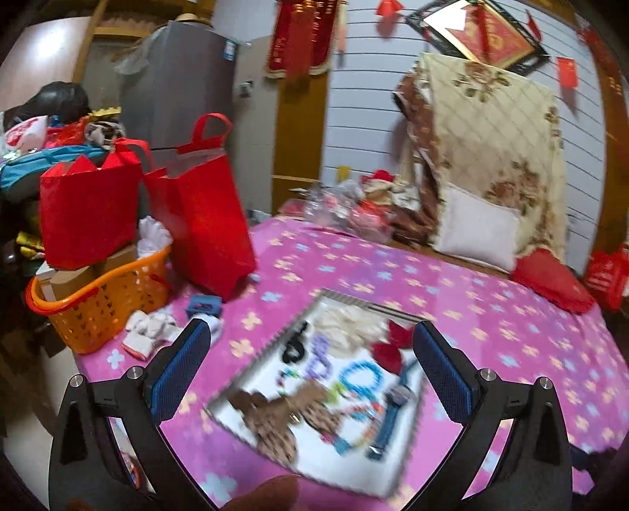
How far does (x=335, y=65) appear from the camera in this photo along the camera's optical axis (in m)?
1.081

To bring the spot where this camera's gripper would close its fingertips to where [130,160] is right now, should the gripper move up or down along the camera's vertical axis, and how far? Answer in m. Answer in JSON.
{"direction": "up", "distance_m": 0.187}

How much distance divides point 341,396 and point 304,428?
0.070m

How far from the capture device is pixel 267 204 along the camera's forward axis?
1607mm

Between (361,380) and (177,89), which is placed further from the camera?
(177,89)

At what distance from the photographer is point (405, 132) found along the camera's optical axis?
1072 millimetres

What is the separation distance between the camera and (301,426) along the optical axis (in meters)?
0.237

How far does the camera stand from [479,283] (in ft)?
2.026

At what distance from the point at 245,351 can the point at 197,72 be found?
129.0 centimetres

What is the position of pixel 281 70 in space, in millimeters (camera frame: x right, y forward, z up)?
(-184, 1182, 1163)

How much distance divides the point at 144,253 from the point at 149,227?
73 mm

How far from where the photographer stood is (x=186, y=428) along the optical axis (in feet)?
0.677

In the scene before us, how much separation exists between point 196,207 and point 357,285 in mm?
397

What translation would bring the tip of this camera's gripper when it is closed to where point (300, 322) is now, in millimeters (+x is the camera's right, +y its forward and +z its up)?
(-17, 275, -77)

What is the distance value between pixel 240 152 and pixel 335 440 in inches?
68.18

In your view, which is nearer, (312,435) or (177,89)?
(312,435)

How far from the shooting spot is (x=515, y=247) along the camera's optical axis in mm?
828

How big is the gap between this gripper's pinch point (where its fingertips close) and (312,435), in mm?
198

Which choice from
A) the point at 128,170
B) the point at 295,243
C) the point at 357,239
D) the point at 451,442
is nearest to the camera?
the point at 451,442

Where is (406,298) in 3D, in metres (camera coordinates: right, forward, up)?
(0.222, 0.529, -0.096)

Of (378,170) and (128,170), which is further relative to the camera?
(378,170)

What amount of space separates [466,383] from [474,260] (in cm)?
101.8

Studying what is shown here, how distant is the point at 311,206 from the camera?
0.951m

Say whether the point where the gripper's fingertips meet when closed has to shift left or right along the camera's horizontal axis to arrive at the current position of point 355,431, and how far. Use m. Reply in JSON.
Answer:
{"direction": "right", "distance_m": 0.053}

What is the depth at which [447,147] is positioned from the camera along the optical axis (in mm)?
914

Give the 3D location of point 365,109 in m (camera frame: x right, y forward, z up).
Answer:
(0.295, 1.124, 0.804)

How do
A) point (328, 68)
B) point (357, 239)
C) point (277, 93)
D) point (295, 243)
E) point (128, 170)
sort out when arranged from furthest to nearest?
point (277, 93)
point (328, 68)
point (357, 239)
point (295, 243)
point (128, 170)
